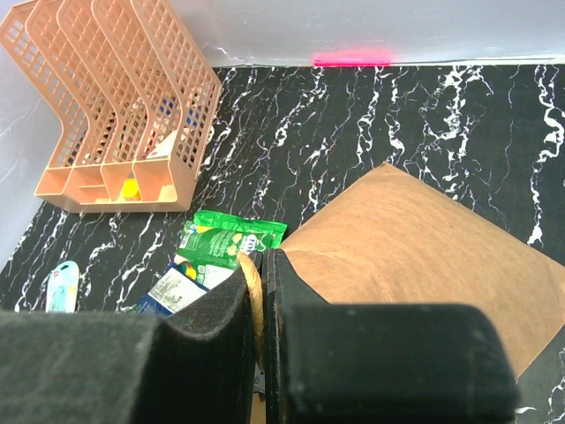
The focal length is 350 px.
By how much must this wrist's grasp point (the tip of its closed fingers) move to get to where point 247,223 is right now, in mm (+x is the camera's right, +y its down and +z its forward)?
(-53, -4, 446)

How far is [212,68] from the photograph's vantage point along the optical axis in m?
0.83

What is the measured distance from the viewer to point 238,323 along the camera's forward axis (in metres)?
0.09

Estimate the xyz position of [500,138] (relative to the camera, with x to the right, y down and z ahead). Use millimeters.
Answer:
(332, -118, 525)

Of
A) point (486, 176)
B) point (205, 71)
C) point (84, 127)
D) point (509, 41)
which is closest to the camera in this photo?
point (486, 176)

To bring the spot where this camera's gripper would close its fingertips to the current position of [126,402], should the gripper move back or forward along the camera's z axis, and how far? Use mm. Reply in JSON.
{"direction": "back", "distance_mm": 118}

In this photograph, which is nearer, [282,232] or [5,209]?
[282,232]

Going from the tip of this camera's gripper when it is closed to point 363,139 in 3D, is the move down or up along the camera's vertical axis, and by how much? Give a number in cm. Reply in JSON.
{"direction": "up", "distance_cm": 15.0}

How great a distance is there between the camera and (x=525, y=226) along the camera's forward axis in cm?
46.3

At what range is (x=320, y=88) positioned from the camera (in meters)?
0.69

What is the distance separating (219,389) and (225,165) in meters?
0.64

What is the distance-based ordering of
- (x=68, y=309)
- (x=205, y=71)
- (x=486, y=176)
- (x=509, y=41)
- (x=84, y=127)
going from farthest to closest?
(x=84, y=127)
(x=205, y=71)
(x=68, y=309)
(x=509, y=41)
(x=486, y=176)

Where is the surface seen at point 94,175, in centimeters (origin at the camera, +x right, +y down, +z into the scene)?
(-37.9, -8.0, 69.0)

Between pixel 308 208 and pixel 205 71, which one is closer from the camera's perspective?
pixel 308 208

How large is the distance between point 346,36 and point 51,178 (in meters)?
0.67

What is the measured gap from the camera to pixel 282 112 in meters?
0.69

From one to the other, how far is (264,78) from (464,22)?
1.279ft

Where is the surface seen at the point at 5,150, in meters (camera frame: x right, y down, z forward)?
(-0.620, -0.145, 0.768)

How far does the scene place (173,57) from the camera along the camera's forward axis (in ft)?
2.07

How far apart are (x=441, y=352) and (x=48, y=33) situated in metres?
0.85

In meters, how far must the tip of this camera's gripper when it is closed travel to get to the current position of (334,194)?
0.44

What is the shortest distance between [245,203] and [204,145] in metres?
0.18

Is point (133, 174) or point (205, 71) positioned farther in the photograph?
point (205, 71)

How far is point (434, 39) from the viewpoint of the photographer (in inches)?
23.78

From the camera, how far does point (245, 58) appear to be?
31.20 inches

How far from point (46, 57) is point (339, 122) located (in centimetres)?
56.6

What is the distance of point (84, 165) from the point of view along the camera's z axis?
26.79 inches
